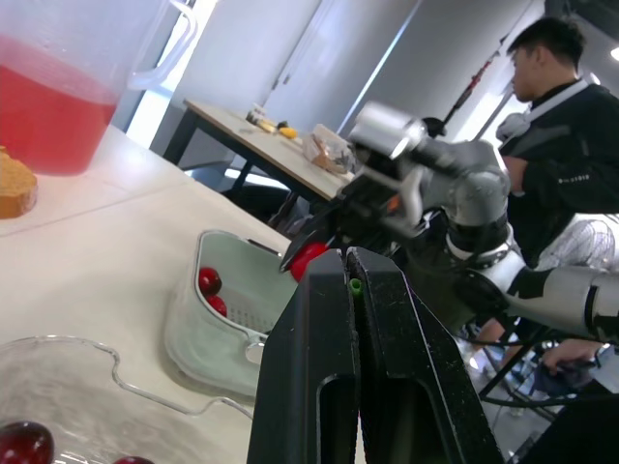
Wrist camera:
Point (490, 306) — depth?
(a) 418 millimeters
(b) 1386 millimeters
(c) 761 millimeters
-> (a)
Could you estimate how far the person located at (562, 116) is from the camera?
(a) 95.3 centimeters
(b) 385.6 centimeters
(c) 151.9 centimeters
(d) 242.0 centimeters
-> (a)
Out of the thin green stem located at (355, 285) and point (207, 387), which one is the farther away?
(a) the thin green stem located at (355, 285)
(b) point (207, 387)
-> (b)
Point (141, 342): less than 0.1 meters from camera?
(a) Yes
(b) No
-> (b)
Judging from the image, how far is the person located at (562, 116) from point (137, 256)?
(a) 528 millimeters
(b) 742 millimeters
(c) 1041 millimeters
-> (c)
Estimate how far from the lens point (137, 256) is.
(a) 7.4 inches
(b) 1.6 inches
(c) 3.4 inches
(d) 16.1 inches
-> (d)
